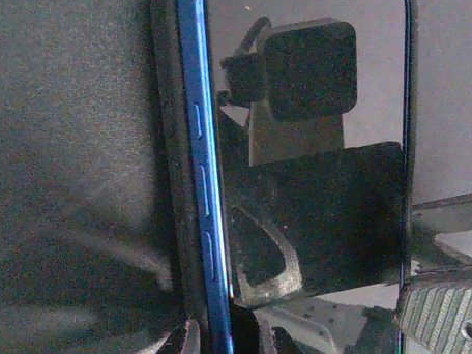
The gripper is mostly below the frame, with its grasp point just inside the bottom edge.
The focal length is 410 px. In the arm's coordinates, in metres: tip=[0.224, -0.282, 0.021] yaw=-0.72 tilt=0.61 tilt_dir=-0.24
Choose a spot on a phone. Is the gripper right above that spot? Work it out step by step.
Phone: at (283, 54)
Where the gripper would land: (228, 348)
Error right in the picture ≈ 0.014 m
Error up in the picture ≈ 0.068 m
Picture right, in the arm's axes = (cos(yaw), sin(yaw)) = (cos(-0.72), sin(-0.72)) = (0.752, -0.659)
Picture up, in the arm's axes = (-sin(yaw), cos(yaw)) = (0.659, 0.752)
Move = error right × picture right + error up × picture up = 0.014 × (0.752, -0.659) + 0.068 × (0.659, 0.752) = (0.055, 0.042) m
Goal = tip + move = (0.224, -0.282) + (0.055, 0.042) = (0.279, -0.240) m
Length of the move = √(0.055² + 0.042²) = 0.069 m
Lined up (within 0.02 m)? 0.069 ≥ 0.02, so no
